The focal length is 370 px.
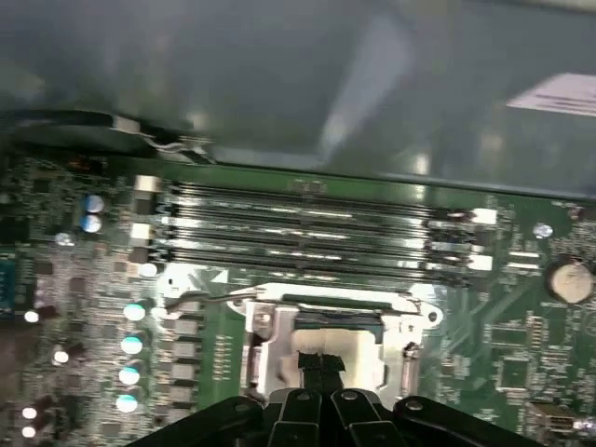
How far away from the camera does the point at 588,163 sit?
4.57 inches

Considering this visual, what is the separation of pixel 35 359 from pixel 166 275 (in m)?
0.072

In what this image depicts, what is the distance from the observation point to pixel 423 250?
0.584 ft

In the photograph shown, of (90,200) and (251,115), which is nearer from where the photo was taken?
(251,115)

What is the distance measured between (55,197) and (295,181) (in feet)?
0.372

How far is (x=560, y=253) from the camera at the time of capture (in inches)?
7.25

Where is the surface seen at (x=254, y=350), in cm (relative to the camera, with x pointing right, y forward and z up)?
(-1.9, 17.2, -5.7)

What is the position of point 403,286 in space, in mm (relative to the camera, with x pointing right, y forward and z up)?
(52, 178, -28)

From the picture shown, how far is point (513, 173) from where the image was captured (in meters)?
0.145

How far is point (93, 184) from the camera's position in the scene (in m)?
0.173

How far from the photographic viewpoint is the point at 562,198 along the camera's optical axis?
18.3 centimetres

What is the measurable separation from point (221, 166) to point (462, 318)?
140mm

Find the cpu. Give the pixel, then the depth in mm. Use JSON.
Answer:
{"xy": [363, 358], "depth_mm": 172}

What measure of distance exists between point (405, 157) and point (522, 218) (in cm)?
8.8

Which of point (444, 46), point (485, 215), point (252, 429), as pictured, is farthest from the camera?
point (485, 215)

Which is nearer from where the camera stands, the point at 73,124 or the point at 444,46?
the point at 444,46

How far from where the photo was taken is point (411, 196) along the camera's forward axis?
0.179 metres

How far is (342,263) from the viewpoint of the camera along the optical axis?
177 mm
